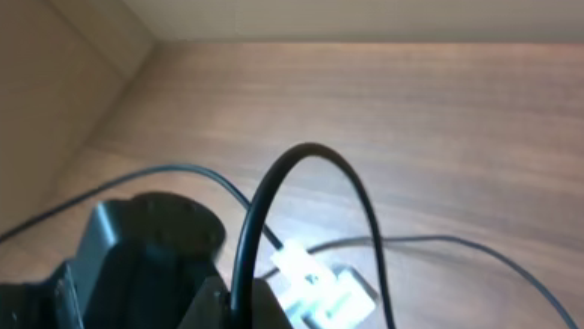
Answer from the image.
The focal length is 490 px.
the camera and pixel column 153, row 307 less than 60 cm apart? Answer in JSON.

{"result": true}

